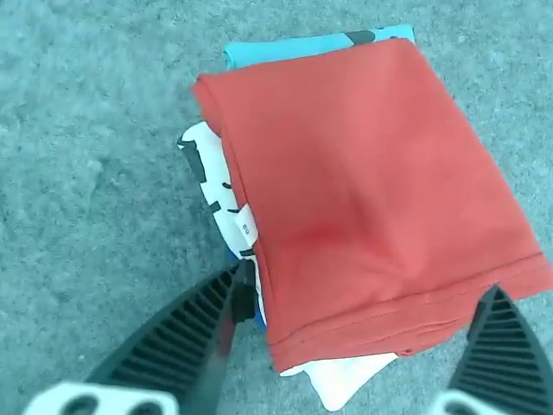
1. At what distance from the camera does point (170, 233) appear in mm?
246
2. Roughly how far is point (170, 233) from point (382, 311) in the actual scene in mm?
136
3. Which object lies further away from the lens, point (382, 311) or point (423, 93)?
point (423, 93)
